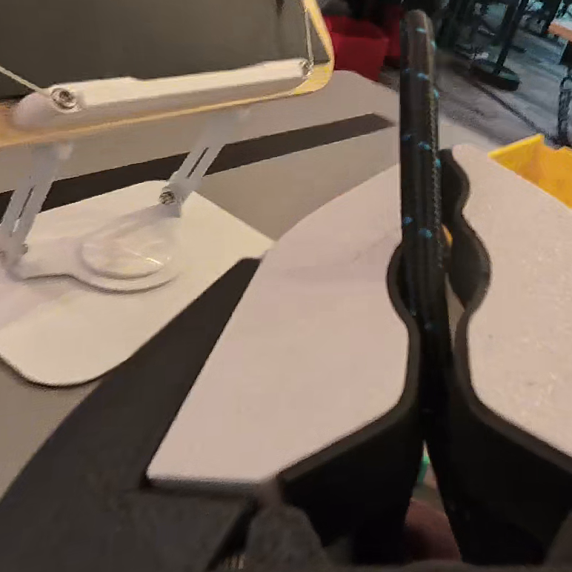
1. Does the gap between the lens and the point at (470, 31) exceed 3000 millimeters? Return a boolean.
True
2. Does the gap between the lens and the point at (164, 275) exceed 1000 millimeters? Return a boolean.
False
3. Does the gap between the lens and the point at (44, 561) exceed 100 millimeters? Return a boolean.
False
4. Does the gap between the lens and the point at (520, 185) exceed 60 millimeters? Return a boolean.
True
